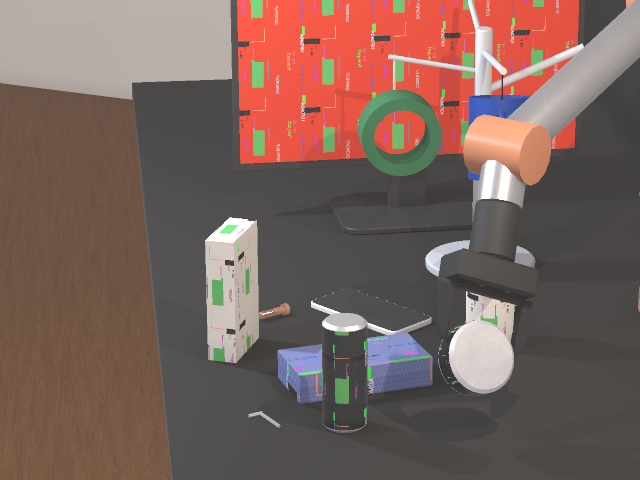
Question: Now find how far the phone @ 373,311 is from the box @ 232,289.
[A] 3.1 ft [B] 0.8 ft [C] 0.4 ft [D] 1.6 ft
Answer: [B]

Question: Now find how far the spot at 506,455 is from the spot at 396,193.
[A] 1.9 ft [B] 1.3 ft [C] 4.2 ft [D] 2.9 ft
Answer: [D]

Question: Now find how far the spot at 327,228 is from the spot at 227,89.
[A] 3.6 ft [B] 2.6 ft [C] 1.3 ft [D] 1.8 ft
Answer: [B]

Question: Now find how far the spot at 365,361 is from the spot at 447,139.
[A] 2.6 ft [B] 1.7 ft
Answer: [A]

